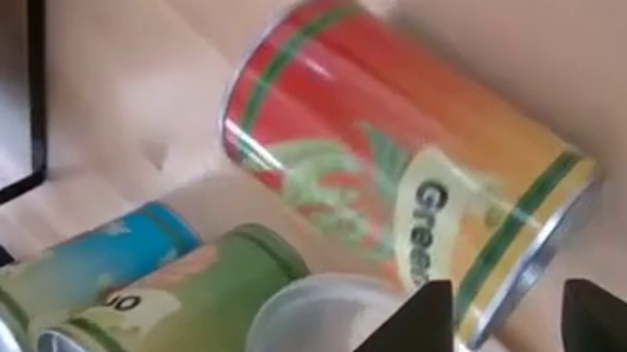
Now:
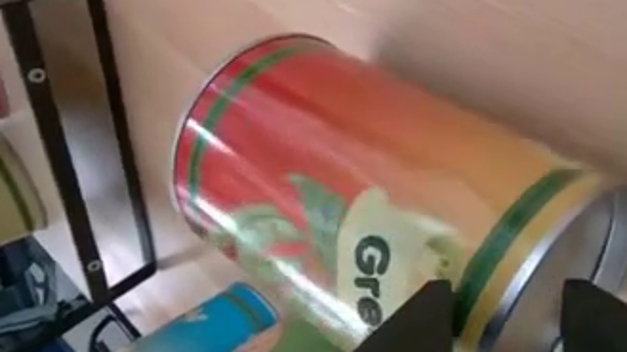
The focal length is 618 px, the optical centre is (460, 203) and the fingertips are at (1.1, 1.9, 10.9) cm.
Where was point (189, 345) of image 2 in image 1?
[112, 255]
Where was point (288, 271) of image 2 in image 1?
[330, 199]
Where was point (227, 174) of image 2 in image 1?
[288, 113]
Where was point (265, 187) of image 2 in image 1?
[329, 129]
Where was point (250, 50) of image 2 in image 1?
[306, 5]
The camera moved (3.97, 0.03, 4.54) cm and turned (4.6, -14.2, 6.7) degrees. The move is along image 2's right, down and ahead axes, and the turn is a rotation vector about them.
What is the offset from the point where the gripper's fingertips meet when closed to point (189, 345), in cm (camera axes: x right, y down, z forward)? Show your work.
Same point in image 1: (112, 255)
Lens distortion: small
With the camera's turn undone = (112, 255) rotated by (-4.6, 14.2, -6.7) degrees = (299, 327)
Shift in x = 299 - 189 = 110 px
Pixels from centre = 299 - 460 = -161 px
Depth = (focal length * move right - pixels from centre * move ahead) / shift = (618 * 3.97 - (-161) * 4.54) / 110 = (2453.46 - (-730.94)) / 110 = 3184.4 / 110 = 28.9 cm
Right of the camera = (x - centre x) * depth / focal length = (189 - 460) * 28.9 / 618 = -12.7 cm
Down from the camera = (y - centre y) * depth / focal length = (345 - 203) * 28.9 / 618 = 6.6 cm
Offset = (right, down, depth) - fingertips = (-12.7, 6.6, 28.9) - (1.1, 1.9, 10.9) = (-13.8, 4.7, 18.0) cm
Between the fingers? no
